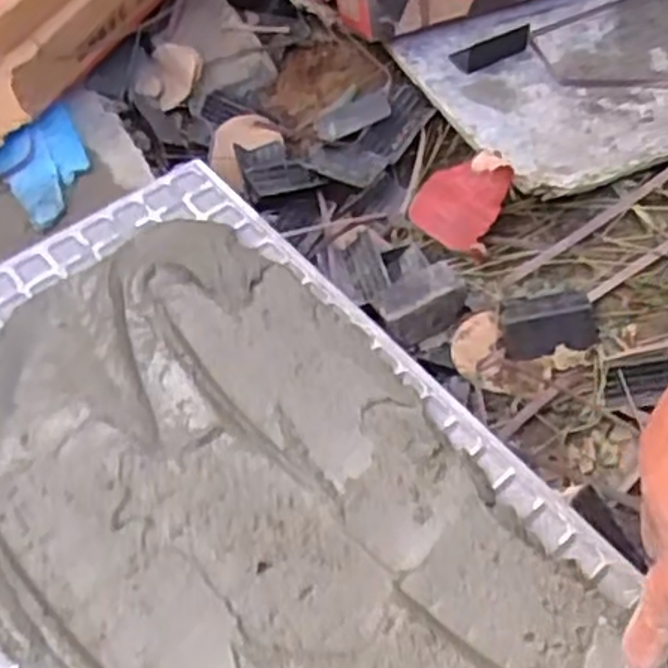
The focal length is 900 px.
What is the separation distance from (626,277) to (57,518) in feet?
1.797

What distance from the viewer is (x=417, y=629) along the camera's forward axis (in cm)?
51.7

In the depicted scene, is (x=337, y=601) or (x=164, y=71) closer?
(x=337, y=601)

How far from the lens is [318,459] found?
0.585 m

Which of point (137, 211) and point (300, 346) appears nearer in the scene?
point (300, 346)

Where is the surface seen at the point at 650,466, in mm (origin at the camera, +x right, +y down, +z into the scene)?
(139, 58, 391)

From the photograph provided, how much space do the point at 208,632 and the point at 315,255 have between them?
462 mm

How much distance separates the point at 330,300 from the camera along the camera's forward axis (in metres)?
0.652

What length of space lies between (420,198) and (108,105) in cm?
38.5

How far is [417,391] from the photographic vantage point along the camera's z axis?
607 millimetres

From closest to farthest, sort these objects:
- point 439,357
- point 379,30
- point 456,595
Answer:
point 456,595 → point 439,357 → point 379,30

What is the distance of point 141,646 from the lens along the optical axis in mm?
533

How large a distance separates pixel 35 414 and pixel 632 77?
27.61 inches

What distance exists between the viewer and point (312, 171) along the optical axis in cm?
97.3

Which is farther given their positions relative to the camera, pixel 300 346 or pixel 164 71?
pixel 164 71

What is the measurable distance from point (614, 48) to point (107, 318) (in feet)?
2.180

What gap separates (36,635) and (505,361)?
467 mm

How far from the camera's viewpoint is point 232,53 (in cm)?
104.7

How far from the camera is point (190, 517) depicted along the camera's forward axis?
0.571 meters

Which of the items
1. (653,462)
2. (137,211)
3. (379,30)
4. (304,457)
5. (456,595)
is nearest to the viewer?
(653,462)

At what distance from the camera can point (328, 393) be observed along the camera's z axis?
1.986 feet

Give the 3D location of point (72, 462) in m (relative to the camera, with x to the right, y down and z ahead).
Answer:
(-0.155, 0.074, 0.591)

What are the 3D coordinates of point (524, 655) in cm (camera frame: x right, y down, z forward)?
(10.5, 17.2, 50.7)
